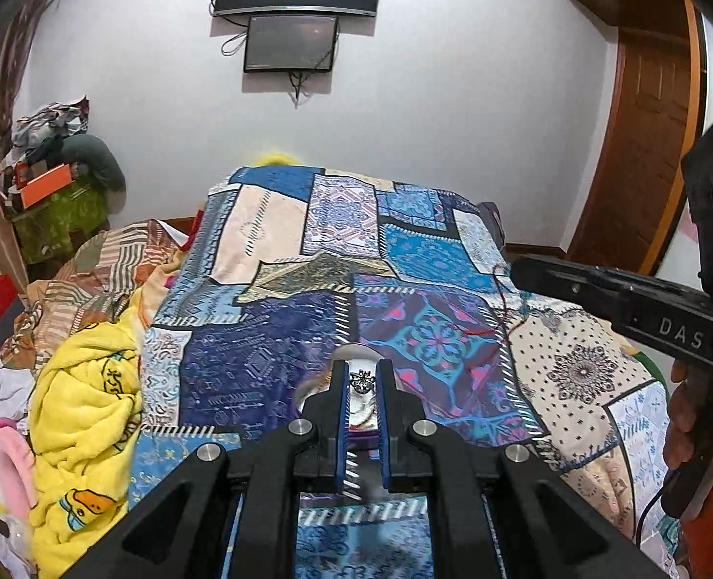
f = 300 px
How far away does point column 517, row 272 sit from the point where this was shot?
Maybe 5.5 inches.
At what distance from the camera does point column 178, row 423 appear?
Around 10.4 inches.
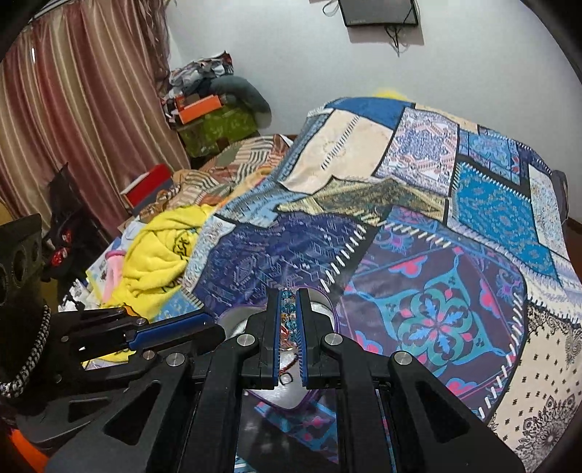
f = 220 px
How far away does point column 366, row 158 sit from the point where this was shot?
Maybe 17.9 inches.
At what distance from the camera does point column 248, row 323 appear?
Around 3.5 inches.
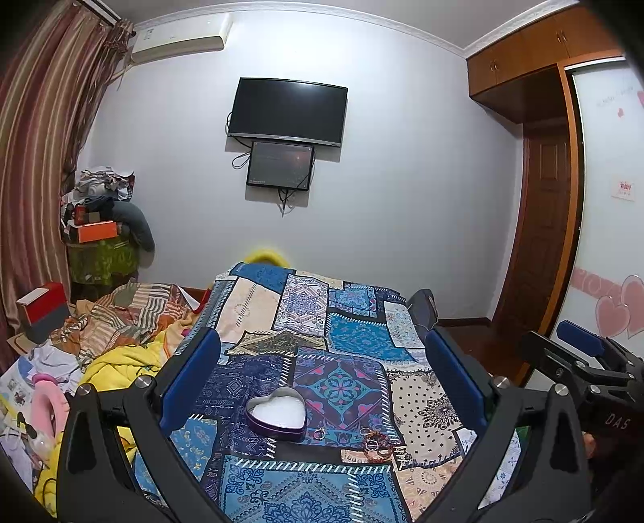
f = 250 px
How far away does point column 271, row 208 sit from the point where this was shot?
Maybe 61.9 inches.
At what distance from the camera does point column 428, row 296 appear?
Around 68.2 inches.
